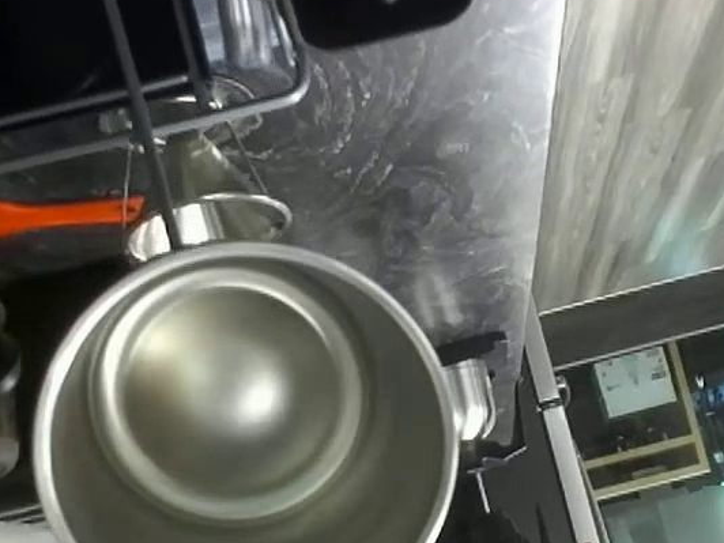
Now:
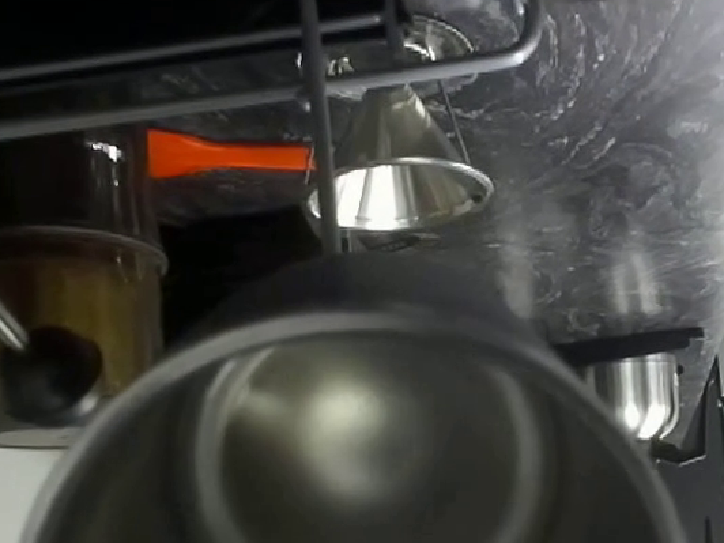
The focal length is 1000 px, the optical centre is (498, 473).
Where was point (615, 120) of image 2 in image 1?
[389, 148]
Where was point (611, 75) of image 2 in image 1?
[379, 109]
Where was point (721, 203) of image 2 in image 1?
[496, 212]
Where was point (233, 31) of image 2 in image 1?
[73, 96]
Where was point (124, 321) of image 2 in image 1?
out of view
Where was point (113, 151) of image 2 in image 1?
out of view
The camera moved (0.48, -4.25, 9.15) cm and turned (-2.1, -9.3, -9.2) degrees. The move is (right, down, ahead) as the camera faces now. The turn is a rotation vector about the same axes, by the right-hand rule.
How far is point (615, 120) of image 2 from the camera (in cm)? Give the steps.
Same point in image 1: (389, 148)
Lens distortion: small
With the camera's turn undone = (389, 148) rotated by (2.1, 9.3, 9.2) degrees = (608, 107)
Shift in y = 107 − 120 = -13 px
Pixels from centre = 107 − 473 = -366 px
Depth = (focal length × move down − pixels from centre × move ahead) / shift = (1000 × (-4.25) − (-366) × 9.15) / (-13) = (-4250 − (-3348.9)) / (-13) = -901.1 / (-13) = 69.3 cm
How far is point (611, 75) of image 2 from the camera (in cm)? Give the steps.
Same point in image 1: (379, 109)
Lens distortion: small
With the camera's turn undone = (379, 109) rotated by (2.1, 9.3, 9.2) degrees = (604, 66)
Shift in y = 66 − 75 = -9 px, too small to triangulate
Estimated depth ≈ 61.8 cm
